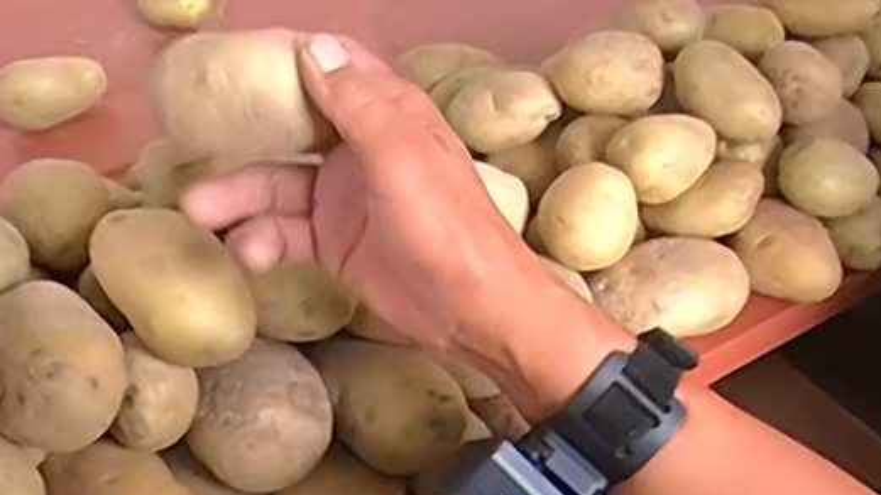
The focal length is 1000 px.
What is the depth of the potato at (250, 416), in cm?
44.9
